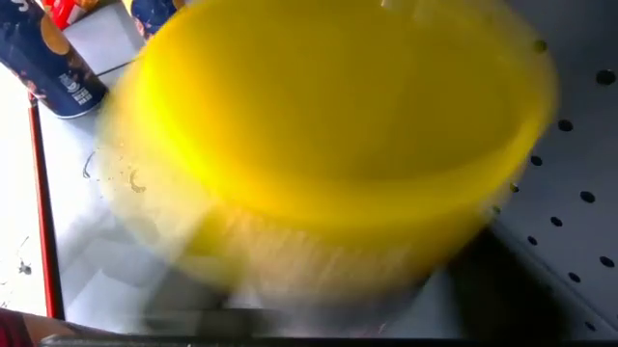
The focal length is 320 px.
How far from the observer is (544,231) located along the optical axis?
0.162 m

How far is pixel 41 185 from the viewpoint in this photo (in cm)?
31.3

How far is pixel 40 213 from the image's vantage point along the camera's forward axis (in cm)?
29.4

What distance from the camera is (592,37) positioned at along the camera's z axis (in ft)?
0.347

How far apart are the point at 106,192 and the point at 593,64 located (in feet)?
1.136

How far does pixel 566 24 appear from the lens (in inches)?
4.35

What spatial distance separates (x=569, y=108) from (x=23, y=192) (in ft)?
1.418

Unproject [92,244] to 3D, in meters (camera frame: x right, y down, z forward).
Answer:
(-0.180, 0.057, 0.266)

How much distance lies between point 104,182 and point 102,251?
74mm

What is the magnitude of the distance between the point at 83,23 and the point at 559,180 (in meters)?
0.635

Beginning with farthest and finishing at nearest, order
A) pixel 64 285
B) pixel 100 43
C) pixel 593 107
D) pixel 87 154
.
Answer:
pixel 100 43, pixel 87 154, pixel 64 285, pixel 593 107

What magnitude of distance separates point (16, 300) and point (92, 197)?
0.309ft

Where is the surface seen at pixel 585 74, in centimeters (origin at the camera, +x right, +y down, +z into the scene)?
(10.0, -3.7, 11.2)

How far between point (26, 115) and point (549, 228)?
0.523 meters

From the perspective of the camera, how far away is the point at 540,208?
0.157 meters

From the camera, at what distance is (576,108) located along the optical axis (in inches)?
4.73

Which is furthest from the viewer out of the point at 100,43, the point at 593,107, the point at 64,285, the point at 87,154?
the point at 100,43

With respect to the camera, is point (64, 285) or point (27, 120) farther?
point (27, 120)

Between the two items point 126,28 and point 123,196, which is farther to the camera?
point 126,28

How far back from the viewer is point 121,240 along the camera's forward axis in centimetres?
26.5

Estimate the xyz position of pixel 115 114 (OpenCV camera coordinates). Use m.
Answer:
(-0.217, -0.071, 0.358)

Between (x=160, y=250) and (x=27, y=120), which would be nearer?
(x=160, y=250)

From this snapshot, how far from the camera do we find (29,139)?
35.7cm
